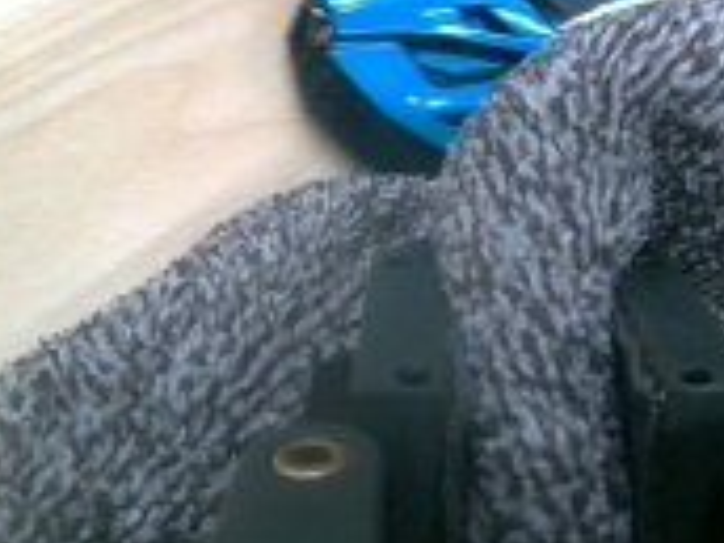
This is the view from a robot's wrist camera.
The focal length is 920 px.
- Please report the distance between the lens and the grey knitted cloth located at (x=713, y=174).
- 0.082 m
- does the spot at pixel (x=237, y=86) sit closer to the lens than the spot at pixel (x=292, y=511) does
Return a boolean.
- False
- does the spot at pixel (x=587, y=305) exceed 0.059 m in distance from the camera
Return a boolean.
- True
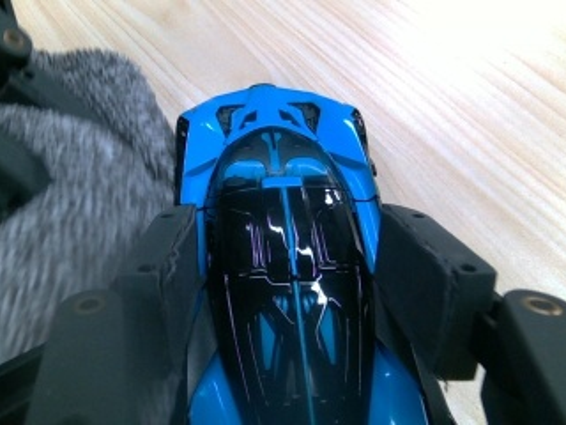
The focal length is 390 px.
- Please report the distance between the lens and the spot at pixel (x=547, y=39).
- 0.208 m
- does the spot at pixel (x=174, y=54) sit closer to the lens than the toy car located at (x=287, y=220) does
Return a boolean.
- False
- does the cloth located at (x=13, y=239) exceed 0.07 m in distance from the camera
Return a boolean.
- True
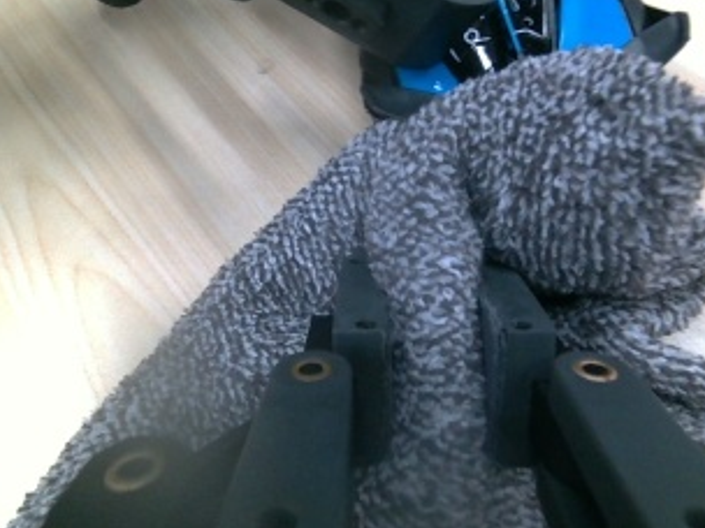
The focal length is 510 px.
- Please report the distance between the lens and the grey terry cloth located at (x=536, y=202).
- 0.077 m
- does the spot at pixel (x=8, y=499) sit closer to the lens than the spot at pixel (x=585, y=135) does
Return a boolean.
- False
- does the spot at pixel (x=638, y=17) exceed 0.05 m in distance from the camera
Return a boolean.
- True
